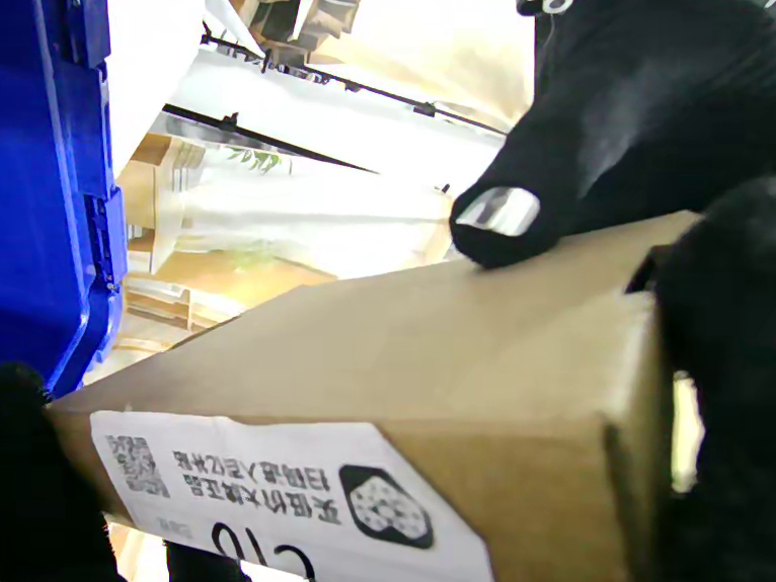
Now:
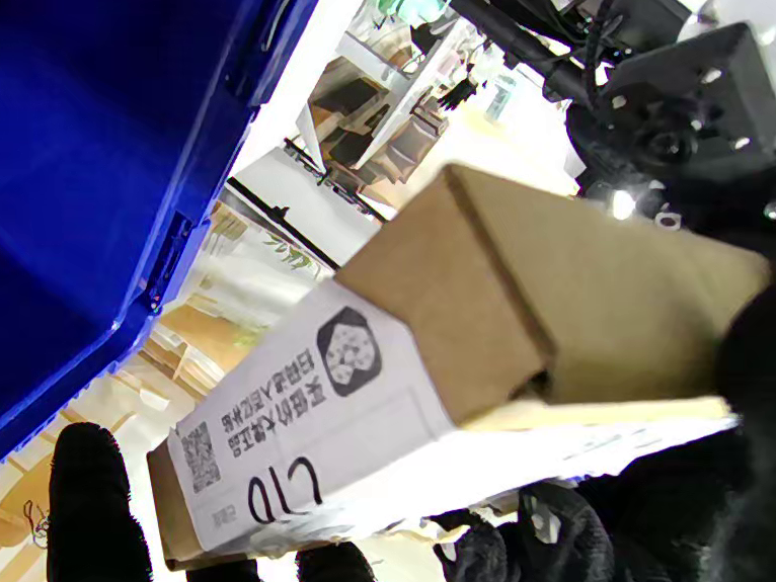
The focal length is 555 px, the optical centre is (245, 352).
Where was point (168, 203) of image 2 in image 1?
[70, 191]
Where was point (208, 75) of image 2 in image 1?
[38, 53]
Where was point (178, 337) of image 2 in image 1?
[178, 286]
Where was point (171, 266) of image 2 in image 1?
[106, 245]
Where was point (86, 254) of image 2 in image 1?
[26, 265]
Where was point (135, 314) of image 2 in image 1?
[97, 300]
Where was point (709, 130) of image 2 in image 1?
out of view
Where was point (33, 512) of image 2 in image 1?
hidden
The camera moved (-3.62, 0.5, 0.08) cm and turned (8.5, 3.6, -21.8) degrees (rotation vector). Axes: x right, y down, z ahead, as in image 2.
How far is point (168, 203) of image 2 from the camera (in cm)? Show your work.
Match in image 1: (70, 191)
Lens distortion: small
Without the rotation = (70, 191) rotated by (-8.5, -3.6, 21.8) degrees = (96, 215)
Disparity in x = 96 - 168 = -72 px
Pixels from centre = 96 - 245 = -149 px
Depth = (focal length * move right - pixels from centre * move ahead) / disparity = (555 * (-3.62) - (-149) * 0.08) / (-72) = (-2009.1 - (-11.92)) / (-72) = -1997.18 / (-72) = 27.7 cm
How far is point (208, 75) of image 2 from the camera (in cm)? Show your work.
Match in image 1: (38, 53)
Lens distortion: small
Without the rotation = (38, 53) rotated by (-8.5, -3.6, 21.8) degrees = (120, 89)
Disparity in x = 120 - 208 = -88 px
Pixels from centre = 120 - 245 = -125 px
Depth = (focal length * move right - pixels from centre * move ahead) / disparity = (555 * (-3.62) - (-125) * 0.08) / (-88) = (-2009.1 - (-10)) / (-88) = -1999.1 / (-88) = 22.7 cm
